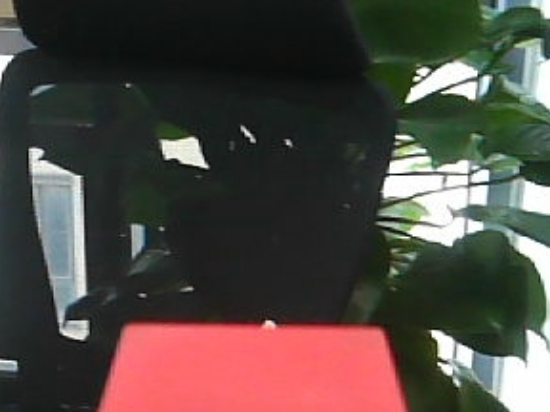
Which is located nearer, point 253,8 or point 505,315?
point 253,8

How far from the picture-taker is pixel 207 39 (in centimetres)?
93.2

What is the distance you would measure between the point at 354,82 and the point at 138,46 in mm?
235

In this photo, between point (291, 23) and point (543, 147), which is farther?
point (543, 147)

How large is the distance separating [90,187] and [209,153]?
0.485ft

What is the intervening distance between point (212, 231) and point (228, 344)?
859 millimetres

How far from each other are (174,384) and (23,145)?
97.6 cm

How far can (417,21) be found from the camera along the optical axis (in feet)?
3.361

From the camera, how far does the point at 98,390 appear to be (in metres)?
1.013

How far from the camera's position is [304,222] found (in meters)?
0.901

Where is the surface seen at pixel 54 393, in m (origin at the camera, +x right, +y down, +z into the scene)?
(-0.242, 0.207, 1.022)

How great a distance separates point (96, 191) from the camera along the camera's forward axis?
3.316 ft

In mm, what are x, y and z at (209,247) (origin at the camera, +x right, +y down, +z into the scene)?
(-68, 42, 962)

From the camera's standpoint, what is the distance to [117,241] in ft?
3.299

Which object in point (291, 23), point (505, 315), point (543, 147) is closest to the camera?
point (291, 23)

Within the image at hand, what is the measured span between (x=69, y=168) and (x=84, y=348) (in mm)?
196

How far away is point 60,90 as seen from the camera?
1014 mm

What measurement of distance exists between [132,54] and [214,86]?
0.101 metres

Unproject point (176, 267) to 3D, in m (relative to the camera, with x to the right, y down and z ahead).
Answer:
(-0.103, 0.065, 0.980)

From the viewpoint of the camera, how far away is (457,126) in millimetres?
993

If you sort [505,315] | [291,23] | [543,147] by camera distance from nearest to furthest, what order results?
[291,23], [505,315], [543,147]

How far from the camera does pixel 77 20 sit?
38.35 inches

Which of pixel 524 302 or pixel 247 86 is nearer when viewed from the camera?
pixel 247 86
